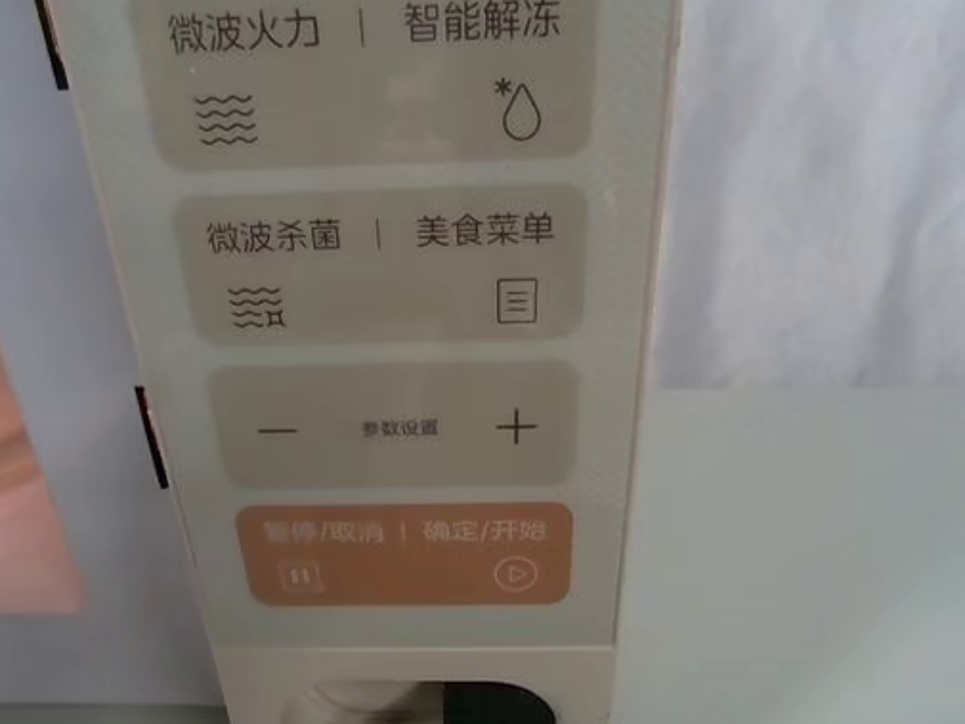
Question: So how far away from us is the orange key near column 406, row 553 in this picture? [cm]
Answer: 13.5

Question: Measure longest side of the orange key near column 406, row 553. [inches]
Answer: 2.3

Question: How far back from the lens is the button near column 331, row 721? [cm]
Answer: 15.9

